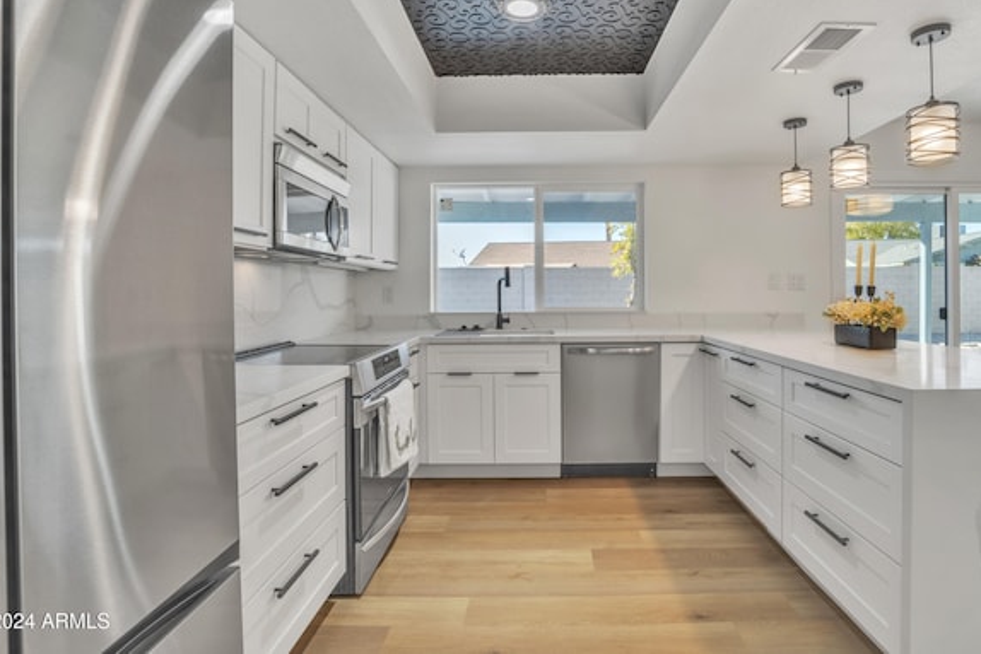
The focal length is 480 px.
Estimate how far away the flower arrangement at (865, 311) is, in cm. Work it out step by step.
Endpoints: (823, 313), (905, 310)
Actual span ~ 35.6 cm
Span in pixels = sqrt((905 - 823)**2 + (313 - 310)**2) = 82 px
Distance = focal length * actual span / span in pixels = 480 * 35.6 / 82 = 208.4 cm
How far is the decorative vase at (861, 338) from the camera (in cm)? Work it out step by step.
Endpoints: (834, 334), (897, 340)
Actual span ~ 27.3 cm
Span in pixels = sqrt((897 - 834)**2 + (340 - 334)**2) = 63 px
Distance = focal length * actual span / span in pixels = 480 * 27.3 / 63 = 208.0 cm
